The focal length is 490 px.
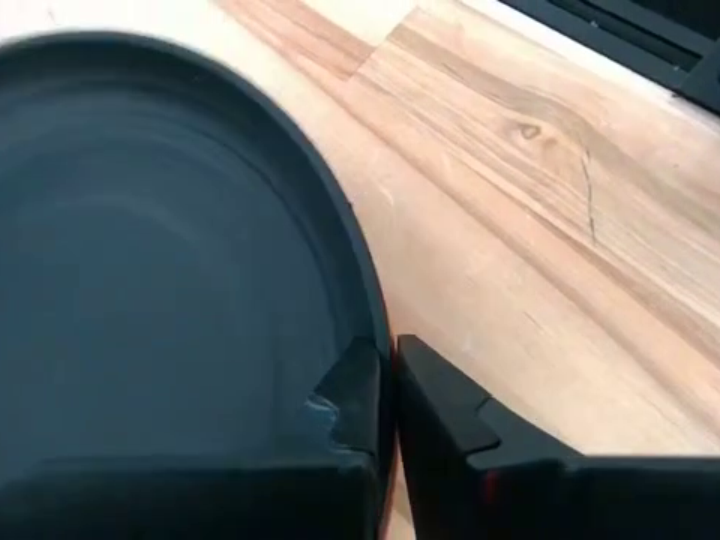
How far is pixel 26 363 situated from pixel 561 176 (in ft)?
0.55

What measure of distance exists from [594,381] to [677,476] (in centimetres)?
9.8

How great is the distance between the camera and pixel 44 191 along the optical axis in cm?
14.3

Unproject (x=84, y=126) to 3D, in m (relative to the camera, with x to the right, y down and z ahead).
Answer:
(-0.081, -0.042, 0.141)

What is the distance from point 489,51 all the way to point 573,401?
0.368 ft

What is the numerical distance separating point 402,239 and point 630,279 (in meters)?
0.06

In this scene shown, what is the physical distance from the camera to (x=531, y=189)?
0.14 meters

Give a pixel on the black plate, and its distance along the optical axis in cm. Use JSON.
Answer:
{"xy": [89, 270], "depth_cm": 14.0}

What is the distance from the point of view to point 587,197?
0.459ft

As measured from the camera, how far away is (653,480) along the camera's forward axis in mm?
36

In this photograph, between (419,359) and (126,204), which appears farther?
(126,204)

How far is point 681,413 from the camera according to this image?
4.68 inches

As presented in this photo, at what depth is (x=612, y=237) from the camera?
13.5 centimetres

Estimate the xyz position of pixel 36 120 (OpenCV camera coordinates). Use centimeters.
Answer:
(-9.7, -4.5, 14.2)

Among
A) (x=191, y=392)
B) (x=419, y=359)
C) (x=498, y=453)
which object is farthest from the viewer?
(x=191, y=392)

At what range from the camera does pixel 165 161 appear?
140 mm

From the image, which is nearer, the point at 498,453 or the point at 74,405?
the point at 498,453

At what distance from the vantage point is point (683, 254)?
0.13 m
